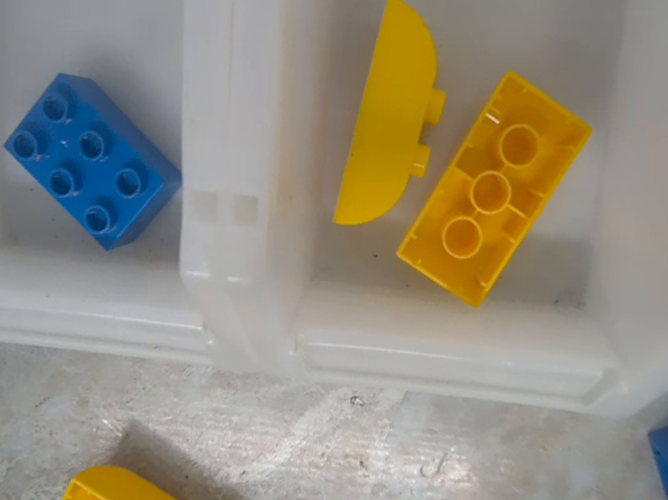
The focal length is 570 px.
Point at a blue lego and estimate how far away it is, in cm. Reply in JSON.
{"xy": [78, 144], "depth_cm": 18.7}
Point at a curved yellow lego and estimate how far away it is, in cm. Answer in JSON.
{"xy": [404, 102], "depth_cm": 16.8}
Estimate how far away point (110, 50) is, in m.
0.203
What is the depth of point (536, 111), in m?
0.177
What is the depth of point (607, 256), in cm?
19.2
